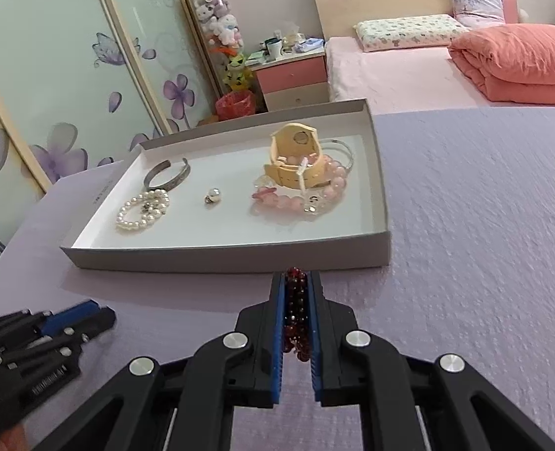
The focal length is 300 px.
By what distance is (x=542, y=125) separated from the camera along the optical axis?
248 mm

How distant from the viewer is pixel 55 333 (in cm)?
17.2

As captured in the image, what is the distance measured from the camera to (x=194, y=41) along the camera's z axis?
1836 mm

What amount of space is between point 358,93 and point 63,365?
122.0cm

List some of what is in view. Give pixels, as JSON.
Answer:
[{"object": "red bead bracelet", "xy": [297, 313]}]

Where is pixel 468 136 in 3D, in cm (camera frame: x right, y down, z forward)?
(20.6, -9.4, 27.2)

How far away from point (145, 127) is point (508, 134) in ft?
5.045

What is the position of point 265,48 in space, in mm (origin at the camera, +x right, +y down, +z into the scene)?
(-103, -1239, 1887)

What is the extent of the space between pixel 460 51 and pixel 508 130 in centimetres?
119.2

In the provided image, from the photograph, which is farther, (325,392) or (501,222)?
(501,222)

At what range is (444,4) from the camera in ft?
4.580

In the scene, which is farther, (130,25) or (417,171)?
(130,25)

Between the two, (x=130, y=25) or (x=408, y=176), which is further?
(x=130, y=25)

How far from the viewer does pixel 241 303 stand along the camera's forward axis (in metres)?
0.213

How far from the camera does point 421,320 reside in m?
0.165

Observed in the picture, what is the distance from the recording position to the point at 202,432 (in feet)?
0.154

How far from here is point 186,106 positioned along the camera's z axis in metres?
1.763

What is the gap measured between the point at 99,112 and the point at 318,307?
4.516 ft
